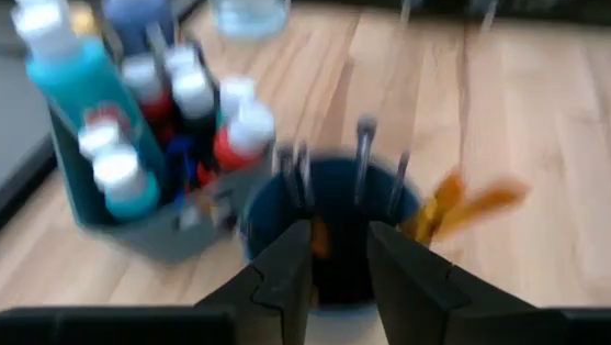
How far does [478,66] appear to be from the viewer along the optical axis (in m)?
0.423

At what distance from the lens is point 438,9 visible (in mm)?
490

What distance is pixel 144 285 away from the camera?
281 mm

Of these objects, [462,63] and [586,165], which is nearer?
[586,165]

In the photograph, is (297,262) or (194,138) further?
(194,138)

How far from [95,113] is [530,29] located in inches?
20.23

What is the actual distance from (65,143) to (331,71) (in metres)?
0.288

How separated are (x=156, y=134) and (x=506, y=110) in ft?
1.157

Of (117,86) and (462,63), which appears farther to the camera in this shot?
(462,63)

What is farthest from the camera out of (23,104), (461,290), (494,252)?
(23,104)

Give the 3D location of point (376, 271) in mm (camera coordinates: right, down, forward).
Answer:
(19, 26, 93)

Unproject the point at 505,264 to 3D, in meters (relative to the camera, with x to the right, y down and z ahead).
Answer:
(0.156, 0.071, 0.272)

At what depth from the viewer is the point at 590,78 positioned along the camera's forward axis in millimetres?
397

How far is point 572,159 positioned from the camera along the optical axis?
1.082ft

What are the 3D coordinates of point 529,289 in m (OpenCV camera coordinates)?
(0.167, 0.087, 0.259)

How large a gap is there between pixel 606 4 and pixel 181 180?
1.826 feet

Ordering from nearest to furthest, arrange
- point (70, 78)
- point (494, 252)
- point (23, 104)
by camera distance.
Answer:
1. point (70, 78)
2. point (494, 252)
3. point (23, 104)

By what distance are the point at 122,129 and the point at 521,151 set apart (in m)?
0.352

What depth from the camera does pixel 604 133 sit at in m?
0.347

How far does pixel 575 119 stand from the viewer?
36.1 cm

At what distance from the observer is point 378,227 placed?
3.84 inches

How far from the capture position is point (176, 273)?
286 mm

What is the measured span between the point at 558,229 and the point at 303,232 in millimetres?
286
